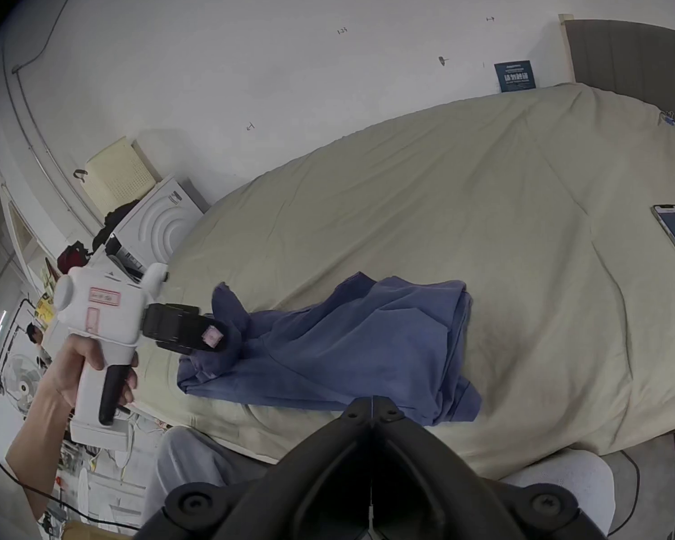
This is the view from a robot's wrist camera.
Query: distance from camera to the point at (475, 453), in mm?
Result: 156 mm
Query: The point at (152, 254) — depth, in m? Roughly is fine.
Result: 1.20 m
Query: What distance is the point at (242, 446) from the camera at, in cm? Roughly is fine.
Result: 32 cm
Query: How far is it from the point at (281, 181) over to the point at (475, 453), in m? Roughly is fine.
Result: 1.01 m
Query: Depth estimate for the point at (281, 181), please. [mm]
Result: 961 mm
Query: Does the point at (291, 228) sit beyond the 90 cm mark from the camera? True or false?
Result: false
